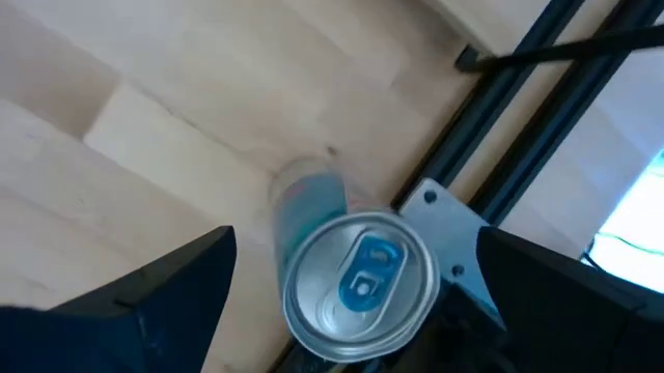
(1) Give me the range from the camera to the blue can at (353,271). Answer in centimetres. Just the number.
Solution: 13.0
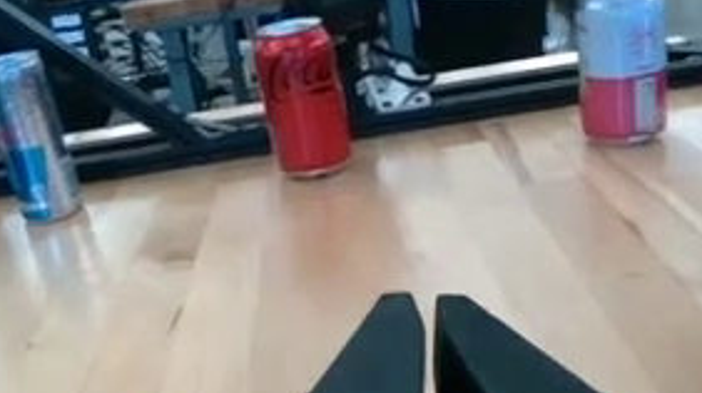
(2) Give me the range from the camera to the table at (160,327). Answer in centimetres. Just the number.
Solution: 47.1
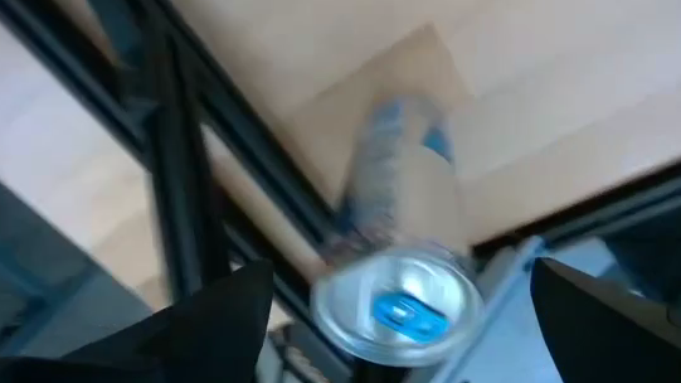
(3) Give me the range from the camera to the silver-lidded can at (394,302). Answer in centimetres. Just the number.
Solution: 13.6
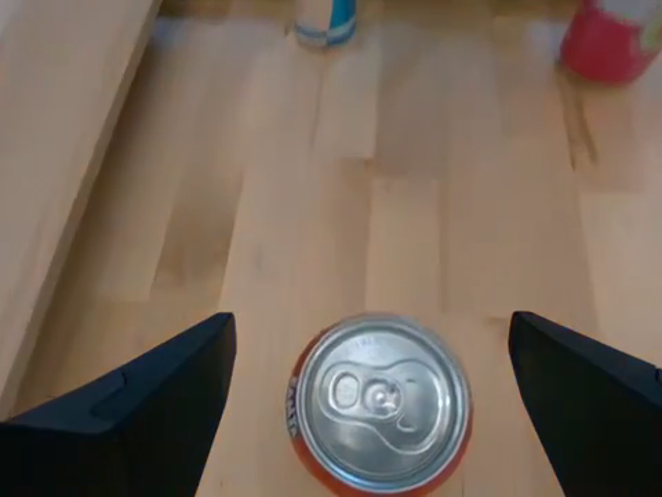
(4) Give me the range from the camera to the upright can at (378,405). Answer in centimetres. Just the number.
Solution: 13.9
